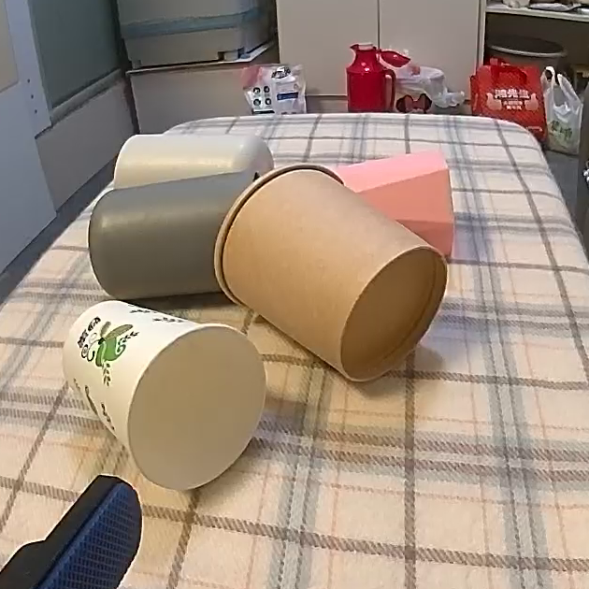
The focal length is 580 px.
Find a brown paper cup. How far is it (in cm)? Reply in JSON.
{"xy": [348, 282], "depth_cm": 24.4}
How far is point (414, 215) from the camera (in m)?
0.342
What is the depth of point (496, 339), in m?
0.311
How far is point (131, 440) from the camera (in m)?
0.197
